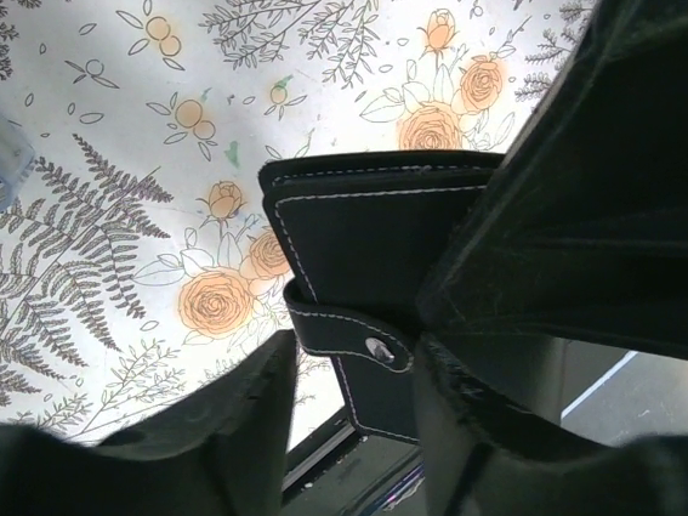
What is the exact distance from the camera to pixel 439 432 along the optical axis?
101 millimetres

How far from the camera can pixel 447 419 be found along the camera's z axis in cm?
9.3

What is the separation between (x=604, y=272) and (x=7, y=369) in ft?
0.89

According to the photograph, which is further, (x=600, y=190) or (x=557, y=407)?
(x=557, y=407)

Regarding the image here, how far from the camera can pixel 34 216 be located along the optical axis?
0.780 ft

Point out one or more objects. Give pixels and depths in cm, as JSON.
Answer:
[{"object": "card holder", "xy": [377, 221], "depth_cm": 12.7}]

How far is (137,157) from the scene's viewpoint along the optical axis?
24.4 centimetres

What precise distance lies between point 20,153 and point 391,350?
182mm

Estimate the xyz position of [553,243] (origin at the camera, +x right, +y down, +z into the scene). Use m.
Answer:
(0.042, -0.003, 0.103)

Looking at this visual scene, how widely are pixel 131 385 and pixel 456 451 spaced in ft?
0.80

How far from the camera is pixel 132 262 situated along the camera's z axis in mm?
260

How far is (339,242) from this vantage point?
0.439 feet

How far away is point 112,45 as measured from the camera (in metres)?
0.23

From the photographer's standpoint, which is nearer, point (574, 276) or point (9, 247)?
point (574, 276)

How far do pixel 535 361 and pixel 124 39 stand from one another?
0.21m

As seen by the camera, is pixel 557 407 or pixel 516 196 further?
pixel 557 407

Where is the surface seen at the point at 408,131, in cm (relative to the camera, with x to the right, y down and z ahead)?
(3.5, -6.8, 28.5)

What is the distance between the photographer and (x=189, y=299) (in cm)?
27.7
